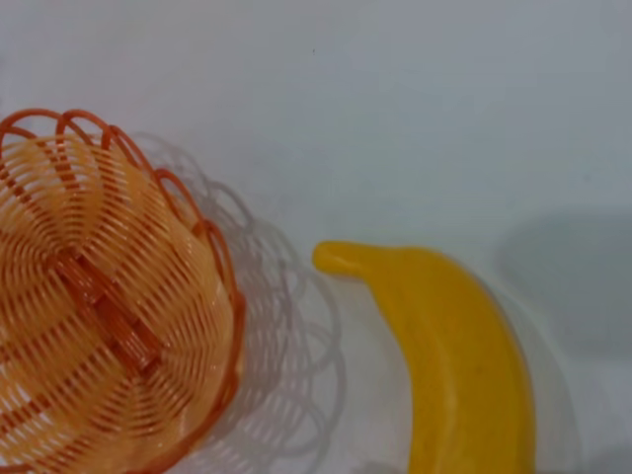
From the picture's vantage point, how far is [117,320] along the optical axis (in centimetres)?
25.6

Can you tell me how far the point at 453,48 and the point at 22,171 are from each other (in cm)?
20.6

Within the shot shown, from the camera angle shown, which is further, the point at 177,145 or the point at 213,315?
the point at 177,145

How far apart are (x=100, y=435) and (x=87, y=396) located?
2.0 centimetres

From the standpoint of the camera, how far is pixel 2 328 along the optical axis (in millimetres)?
260

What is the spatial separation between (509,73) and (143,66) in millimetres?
190

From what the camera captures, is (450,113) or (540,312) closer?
(540,312)

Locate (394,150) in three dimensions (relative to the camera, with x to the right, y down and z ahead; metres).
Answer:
(0.031, -0.038, 0.260)

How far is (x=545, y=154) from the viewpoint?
23.7cm

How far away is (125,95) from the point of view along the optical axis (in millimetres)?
320

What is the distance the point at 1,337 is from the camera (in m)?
0.257

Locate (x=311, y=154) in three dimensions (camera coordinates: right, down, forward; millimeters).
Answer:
(-5, -38, 272)

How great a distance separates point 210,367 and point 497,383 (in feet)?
0.357

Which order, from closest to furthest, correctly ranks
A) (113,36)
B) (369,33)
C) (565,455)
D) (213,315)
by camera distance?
(565,455) < (213,315) < (369,33) < (113,36)

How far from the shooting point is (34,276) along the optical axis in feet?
0.903

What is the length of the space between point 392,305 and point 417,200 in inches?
2.35

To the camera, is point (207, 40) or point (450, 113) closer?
point (450, 113)

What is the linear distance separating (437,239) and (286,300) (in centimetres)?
6.6

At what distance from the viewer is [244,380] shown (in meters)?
0.239

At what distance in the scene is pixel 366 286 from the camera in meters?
0.238

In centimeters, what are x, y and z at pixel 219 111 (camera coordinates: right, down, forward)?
(-5.1, -6.3, 29.8)

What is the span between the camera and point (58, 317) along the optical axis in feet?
0.864

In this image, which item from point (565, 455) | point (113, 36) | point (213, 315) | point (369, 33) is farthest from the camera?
point (113, 36)
